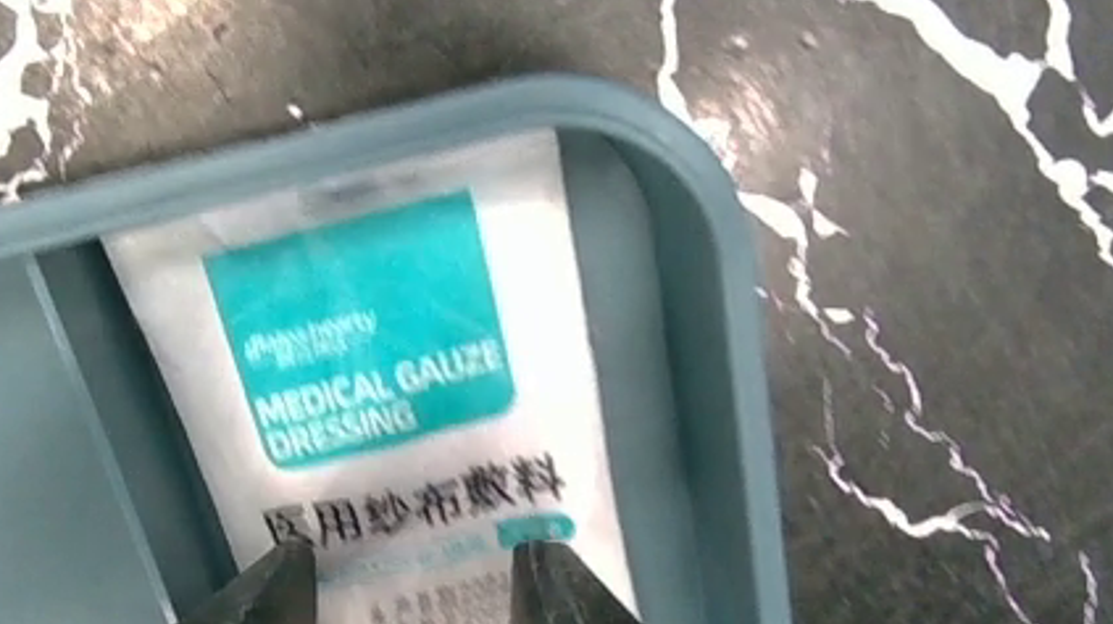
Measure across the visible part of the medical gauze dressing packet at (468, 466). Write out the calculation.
True span ≈ 5.7 cm
Opposite edges: (223, 526), (604, 433)
Apparent span = sqrt((604 - 223)^2 + (526 - 433)^2) = 392 px
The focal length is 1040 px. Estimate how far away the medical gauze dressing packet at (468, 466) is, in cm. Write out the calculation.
Depth = focal length * true span / apparent span = 1040 * 5.7 / 392 = 15.1 cm
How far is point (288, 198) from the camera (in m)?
0.132
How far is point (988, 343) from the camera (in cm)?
15.5
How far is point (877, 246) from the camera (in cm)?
14.7
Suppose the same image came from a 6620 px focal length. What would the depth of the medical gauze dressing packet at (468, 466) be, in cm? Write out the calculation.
Depth = focal length * true span / apparent span = 6620 * 5.7 / 392 = 96.3 cm
